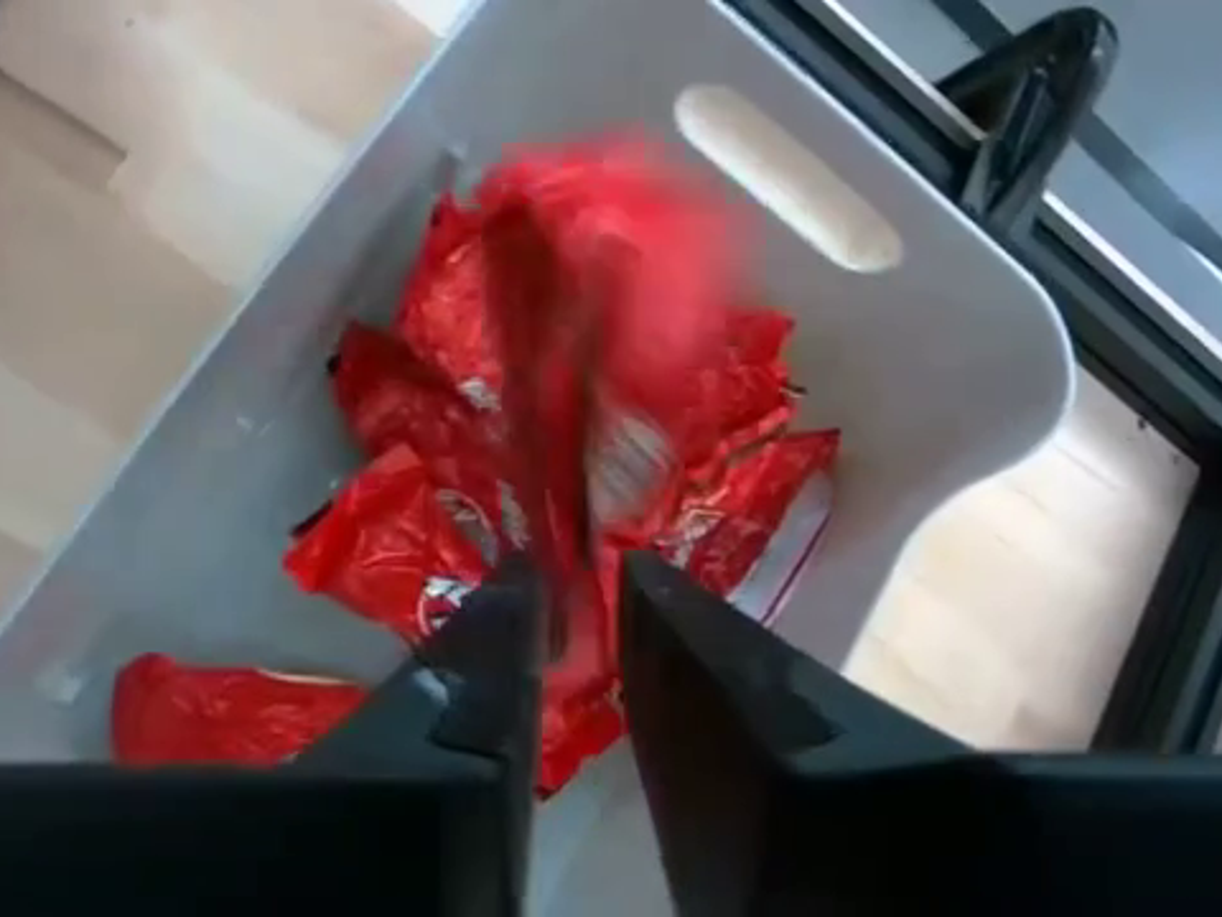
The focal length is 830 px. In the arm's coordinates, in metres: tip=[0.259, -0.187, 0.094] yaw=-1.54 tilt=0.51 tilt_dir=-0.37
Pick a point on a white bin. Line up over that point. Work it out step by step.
White bin: at (930, 383)
Spot straight below the gripper: (470, 568)
Error right in the image ≈ 0.096 m
Error up in the image ≈ 0.043 m
Image right, in the arm's axes = (cos(yaw), sin(yaw)) = (cos(-1.54), sin(-1.54)) = (0.031, -1.000)
Image up, in the arm's axes = (-sin(yaw), cos(yaw)) = (1.000, 0.031)
Move = error right * image right + error up * image up = 0.096 * (0.031, -1.000) + 0.043 * (1.000, 0.031) = (0.046, -0.095) m
Goal = tip + move = (0.259, -0.187) + (0.046, -0.095) = (0.305, -0.282) m
Length of the move = sqrt(0.046^2 + (-0.095)^2) = 0.106 m
Already lined up (within 0.02 m)? 0.106 >= 0.02, so no
